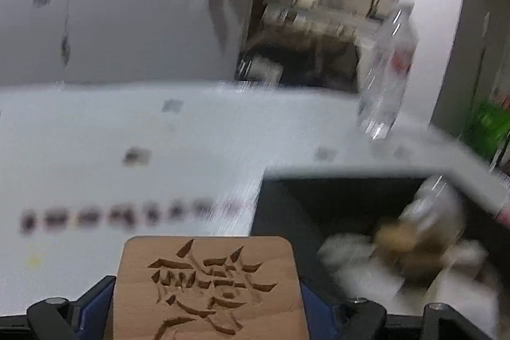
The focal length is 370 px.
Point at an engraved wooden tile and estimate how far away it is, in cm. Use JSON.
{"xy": [201, 308], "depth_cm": 11.4}
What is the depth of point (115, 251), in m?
0.257
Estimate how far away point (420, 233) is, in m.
0.249
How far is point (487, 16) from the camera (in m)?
1.299
